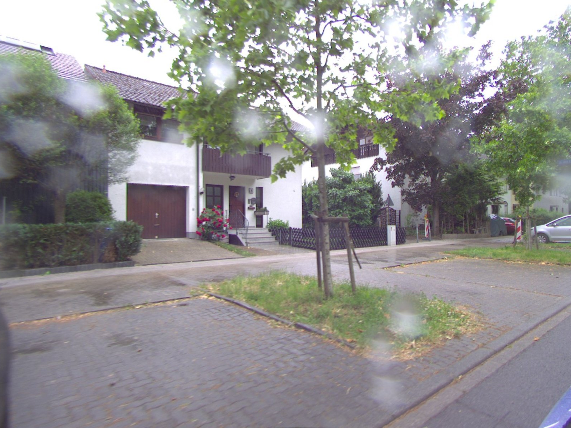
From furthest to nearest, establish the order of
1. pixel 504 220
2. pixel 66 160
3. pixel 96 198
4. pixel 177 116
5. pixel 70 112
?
pixel 504 220 → pixel 96 198 → pixel 66 160 → pixel 70 112 → pixel 177 116

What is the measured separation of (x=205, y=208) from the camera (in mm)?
16990

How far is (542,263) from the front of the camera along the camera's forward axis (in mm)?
10945

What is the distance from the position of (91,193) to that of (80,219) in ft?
3.18

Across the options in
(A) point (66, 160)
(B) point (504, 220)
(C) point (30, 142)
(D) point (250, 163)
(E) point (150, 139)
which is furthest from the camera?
(B) point (504, 220)

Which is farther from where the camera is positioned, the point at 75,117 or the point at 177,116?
the point at 75,117

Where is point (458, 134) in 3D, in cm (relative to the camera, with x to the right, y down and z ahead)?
(991, -440, 1993)

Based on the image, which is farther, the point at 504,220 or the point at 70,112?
the point at 504,220

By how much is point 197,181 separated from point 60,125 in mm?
6126

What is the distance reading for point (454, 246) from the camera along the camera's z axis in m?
16.2

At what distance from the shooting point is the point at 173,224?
15108 millimetres

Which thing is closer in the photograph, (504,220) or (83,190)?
(83,190)

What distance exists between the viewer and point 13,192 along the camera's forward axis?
11.7 m

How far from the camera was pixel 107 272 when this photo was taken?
8.88 m

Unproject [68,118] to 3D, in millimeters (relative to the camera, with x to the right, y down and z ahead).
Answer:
(-5664, -2395, 9473)

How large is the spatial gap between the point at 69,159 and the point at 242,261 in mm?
5930

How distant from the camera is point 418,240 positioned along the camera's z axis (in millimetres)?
19822

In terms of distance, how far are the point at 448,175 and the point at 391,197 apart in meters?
3.89

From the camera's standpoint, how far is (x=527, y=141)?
12.1 meters

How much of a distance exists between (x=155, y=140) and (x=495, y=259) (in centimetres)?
1333

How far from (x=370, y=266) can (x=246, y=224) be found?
297 inches

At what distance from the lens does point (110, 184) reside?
11.2 metres

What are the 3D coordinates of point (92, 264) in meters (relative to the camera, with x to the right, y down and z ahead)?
(-5.03, 1.26, 9.48)
